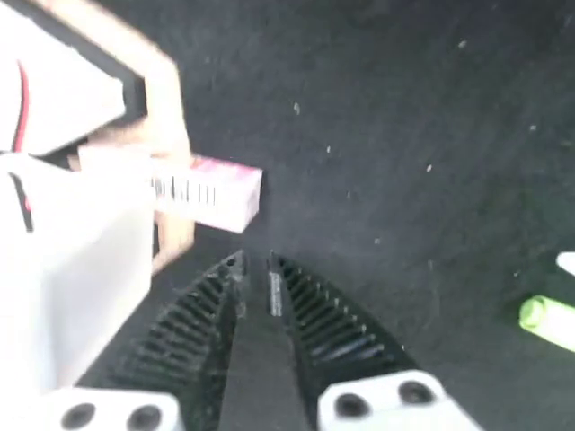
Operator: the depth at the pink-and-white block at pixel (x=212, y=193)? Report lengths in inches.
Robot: 5.0in.
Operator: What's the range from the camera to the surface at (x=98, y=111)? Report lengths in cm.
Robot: 12.6cm.
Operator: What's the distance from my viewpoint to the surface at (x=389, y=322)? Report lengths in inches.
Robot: 5.9in.
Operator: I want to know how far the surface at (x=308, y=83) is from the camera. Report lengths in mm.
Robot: 120mm.
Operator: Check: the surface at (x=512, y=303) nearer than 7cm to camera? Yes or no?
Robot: No.
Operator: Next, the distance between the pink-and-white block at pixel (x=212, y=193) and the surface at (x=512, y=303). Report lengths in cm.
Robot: 10.7cm.
